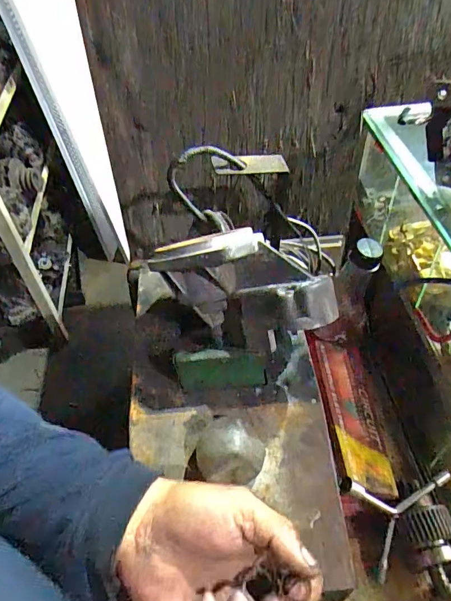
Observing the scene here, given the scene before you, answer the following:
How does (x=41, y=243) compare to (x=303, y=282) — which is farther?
(x=41, y=243)

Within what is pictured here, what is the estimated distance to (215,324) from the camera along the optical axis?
41.2 centimetres

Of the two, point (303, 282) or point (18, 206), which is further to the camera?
point (18, 206)

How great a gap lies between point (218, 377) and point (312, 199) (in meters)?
0.365

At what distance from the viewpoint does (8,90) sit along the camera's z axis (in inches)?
55.49

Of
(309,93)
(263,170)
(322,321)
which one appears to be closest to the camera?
(322,321)

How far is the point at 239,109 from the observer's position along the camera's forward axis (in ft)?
2.131

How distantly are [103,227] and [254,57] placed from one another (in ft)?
4.842

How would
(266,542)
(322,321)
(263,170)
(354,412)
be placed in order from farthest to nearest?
(263,170) → (354,412) → (322,321) → (266,542)

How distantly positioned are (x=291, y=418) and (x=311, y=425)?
1.9 centimetres

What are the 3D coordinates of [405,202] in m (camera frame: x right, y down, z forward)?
(0.219, -0.119, 0.531)

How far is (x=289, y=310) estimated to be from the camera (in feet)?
1.120

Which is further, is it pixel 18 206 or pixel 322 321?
pixel 18 206

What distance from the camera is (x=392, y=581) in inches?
15.96

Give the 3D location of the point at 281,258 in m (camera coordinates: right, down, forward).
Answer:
(0.046, -0.035, 0.363)

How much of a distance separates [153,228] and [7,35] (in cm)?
112.2

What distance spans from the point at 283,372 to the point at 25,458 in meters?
0.235

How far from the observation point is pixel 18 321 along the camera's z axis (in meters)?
1.497

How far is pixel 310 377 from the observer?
41.7 cm

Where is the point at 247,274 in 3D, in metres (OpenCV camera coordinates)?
(0.019, -0.022, 0.376)

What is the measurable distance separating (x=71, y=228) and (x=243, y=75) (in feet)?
5.285

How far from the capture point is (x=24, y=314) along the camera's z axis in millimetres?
1490

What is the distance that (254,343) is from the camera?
1.331 ft
